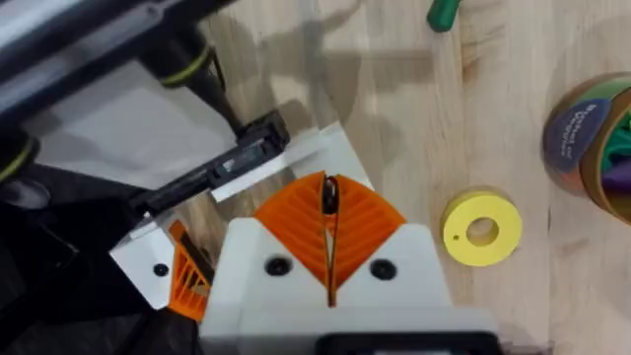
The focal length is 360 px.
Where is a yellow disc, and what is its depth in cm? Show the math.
Location: (483, 250)
Edge pixels: (443, 228), (521, 228)
Span in the image = 521 − 443 = 78 px
Real span ≈ 8.8 cm
Distance from the camera = focal length × real span ÷ span in the image = 360 × 8.8 ÷ 78 = 40.6 cm
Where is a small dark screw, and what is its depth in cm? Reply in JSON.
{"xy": [382, 266], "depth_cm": 13.5}
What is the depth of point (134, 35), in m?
0.085
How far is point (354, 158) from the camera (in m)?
0.220
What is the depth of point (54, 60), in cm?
8.4
